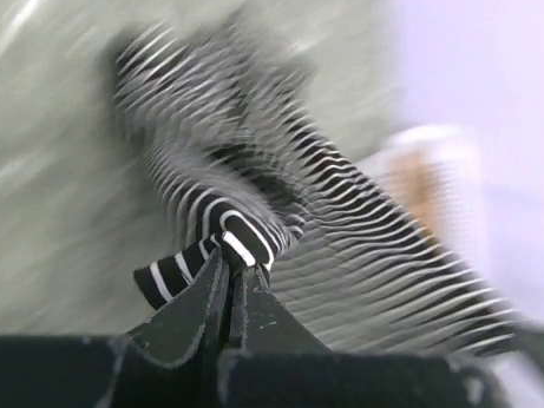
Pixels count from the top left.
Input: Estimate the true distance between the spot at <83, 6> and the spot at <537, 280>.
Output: Approximately 72.9 centimetres.
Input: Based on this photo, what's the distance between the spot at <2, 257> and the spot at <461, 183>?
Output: Best guess: 67.9 centimetres.
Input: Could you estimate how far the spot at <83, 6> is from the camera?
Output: Around 37.6 centimetres.
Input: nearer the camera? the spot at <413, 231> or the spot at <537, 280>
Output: Pretty sure it's the spot at <413, 231>.
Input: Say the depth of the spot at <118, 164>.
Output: I'd say 38.9 centimetres.
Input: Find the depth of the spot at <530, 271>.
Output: Depth: 73.6 centimetres.
